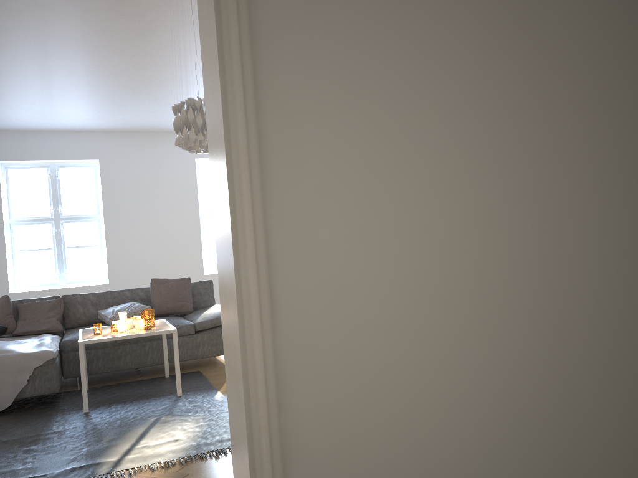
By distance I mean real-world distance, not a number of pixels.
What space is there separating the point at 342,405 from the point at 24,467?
257 centimetres

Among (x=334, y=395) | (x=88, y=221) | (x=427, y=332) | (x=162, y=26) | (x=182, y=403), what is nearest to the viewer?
(x=334, y=395)

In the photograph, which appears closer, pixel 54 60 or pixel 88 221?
pixel 54 60

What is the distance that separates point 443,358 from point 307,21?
75 centimetres

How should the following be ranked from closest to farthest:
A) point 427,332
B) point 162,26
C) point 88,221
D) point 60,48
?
point 427,332
point 162,26
point 60,48
point 88,221

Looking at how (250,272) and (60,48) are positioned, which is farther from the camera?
(60,48)

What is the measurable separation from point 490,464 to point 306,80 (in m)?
0.92

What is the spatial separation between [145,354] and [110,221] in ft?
11.1

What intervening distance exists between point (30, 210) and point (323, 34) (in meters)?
7.47

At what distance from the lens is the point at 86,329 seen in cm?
446

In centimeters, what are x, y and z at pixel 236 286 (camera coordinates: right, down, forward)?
(-15, 7, 102)

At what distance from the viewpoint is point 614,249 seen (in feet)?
4.57

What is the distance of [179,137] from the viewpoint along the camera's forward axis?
355cm

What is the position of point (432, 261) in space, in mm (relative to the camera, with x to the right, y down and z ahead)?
(244, 29, 1184)

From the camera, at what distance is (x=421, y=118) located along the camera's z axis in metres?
1.18

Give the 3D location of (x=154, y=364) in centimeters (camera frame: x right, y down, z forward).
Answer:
(-144, 102, 482)

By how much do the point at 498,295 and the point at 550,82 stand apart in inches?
20.9

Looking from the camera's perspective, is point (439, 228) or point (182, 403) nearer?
point (439, 228)

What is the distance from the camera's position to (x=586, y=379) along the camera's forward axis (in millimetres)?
1351

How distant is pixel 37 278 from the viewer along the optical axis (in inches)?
294

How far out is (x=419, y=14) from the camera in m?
1.18

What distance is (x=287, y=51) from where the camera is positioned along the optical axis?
3.49ft

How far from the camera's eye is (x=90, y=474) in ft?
9.04
